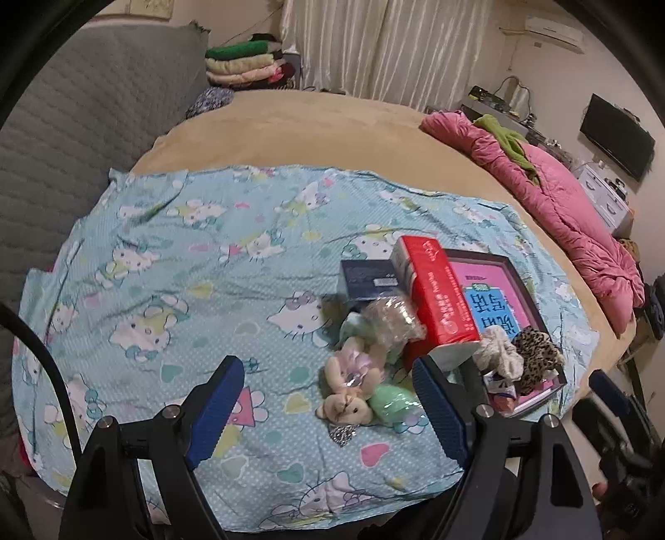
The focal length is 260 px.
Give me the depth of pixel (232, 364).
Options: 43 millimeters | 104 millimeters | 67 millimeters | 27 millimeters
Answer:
104 millimeters
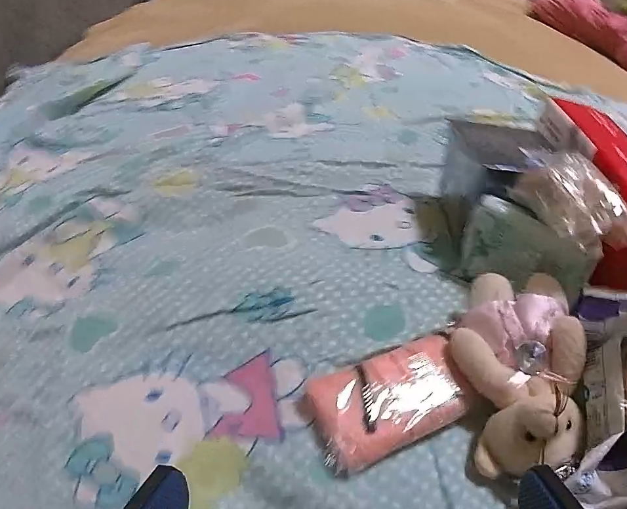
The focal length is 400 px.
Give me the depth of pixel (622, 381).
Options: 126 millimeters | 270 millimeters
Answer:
126 millimeters
